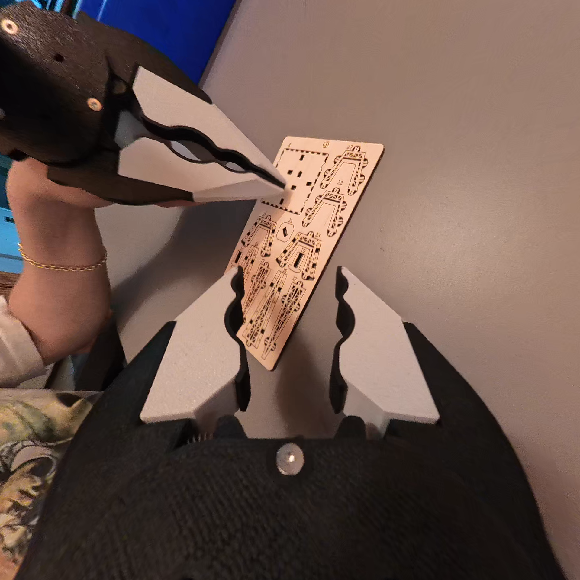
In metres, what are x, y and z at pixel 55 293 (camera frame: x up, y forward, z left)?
(-0.003, 0.252, 0.243)

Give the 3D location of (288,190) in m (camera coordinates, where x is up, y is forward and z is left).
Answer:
(0.079, 0.193, 0.001)

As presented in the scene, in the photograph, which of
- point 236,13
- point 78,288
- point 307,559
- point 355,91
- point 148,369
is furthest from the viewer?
point 236,13

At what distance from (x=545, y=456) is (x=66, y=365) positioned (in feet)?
11.920

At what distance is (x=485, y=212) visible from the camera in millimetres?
117

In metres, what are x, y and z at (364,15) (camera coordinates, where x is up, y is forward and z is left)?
(0.203, 0.180, -0.055)

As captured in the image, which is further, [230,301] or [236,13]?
[236,13]

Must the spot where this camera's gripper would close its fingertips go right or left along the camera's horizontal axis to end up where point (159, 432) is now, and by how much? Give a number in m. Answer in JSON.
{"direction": "left", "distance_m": 0.031}

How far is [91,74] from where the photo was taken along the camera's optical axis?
0.130 metres

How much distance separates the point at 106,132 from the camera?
139 mm

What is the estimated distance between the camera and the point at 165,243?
11.70 inches

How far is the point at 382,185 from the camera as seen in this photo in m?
0.151

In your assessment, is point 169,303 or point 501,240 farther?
point 169,303

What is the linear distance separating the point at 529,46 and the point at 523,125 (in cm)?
4.2

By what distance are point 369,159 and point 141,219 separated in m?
0.329

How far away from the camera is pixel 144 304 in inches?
11.85

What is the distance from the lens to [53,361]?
29.9 centimetres

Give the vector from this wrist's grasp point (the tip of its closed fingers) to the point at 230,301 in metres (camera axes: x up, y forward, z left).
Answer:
(-0.019, -0.052, 0.024)

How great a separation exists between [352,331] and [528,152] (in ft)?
0.394

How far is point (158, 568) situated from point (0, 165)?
6.175m

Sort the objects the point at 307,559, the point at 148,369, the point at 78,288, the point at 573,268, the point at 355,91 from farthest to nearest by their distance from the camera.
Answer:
the point at 78,288
the point at 355,91
the point at 573,268
the point at 148,369
the point at 307,559

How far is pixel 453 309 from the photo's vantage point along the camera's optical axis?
0.118 metres

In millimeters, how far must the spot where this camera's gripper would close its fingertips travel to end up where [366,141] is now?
99

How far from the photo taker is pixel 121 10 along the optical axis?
239 mm

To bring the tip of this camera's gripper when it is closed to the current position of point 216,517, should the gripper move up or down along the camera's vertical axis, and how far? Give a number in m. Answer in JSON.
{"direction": "down", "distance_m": 0.054}

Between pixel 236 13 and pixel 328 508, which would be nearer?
pixel 328 508

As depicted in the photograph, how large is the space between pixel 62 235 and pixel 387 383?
28.9 centimetres
